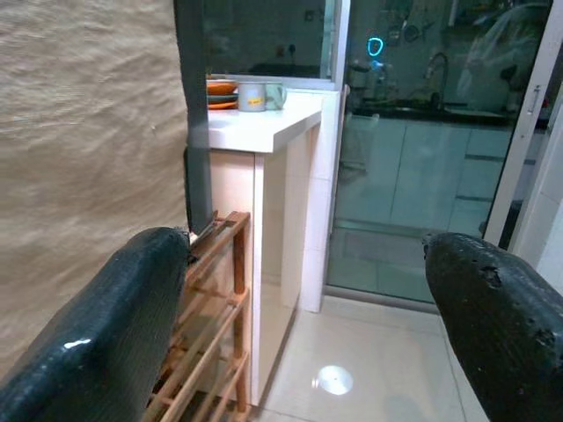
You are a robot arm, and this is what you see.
Tell me how far into the scene point (x=310, y=239) sits, measured from the camera. Use m.
Answer:
about 1.208 metres
Tell me how far into the scene point (x=309, y=265) sits, measured from the camera. Use m.
Answer:
about 1.244 metres
Tell me how far into the scene point (x=76, y=79) sits, measured from the camera. Use m.
Answer:
about 0.291 metres
Tell me how far into the scene point (x=314, y=308) sits, measured from the camera. Use m.
Answer:
about 1.304 metres
